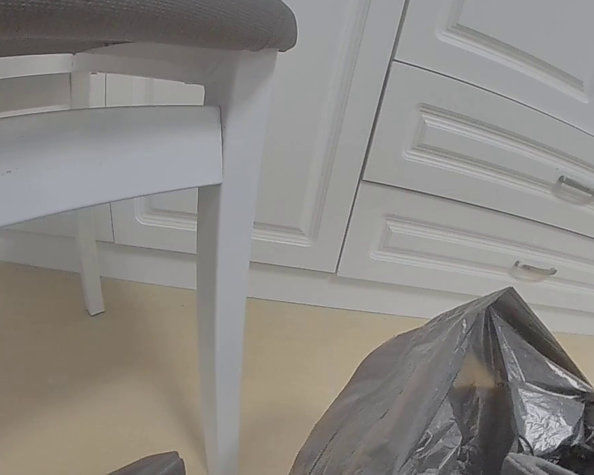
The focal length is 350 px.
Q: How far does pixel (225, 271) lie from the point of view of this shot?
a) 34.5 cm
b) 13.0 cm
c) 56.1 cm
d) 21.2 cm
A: d) 21.2 cm
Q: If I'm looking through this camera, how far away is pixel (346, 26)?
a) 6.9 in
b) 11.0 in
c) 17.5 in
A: c) 17.5 in
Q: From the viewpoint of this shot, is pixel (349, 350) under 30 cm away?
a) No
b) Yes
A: a) No
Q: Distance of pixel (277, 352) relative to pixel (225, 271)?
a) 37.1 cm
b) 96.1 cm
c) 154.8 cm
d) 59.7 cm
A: a) 37.1 cm
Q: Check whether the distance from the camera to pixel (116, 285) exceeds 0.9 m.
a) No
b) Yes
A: a) No
